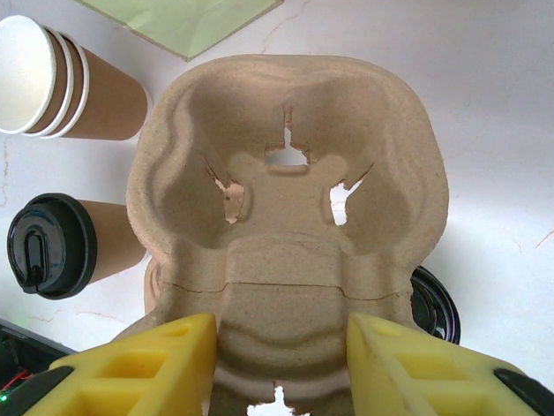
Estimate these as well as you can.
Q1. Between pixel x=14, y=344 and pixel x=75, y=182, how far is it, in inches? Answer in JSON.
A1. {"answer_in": 8.8}

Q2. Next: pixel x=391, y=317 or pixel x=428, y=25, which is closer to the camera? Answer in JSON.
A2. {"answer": "pixel x=391, y=317"}

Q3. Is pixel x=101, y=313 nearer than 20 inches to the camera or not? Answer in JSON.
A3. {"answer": true}

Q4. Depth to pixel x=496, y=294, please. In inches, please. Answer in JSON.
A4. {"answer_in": 9.8}

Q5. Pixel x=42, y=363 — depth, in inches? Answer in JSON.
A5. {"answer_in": 16.4}

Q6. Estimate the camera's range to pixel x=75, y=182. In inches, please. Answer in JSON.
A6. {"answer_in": 15.9}

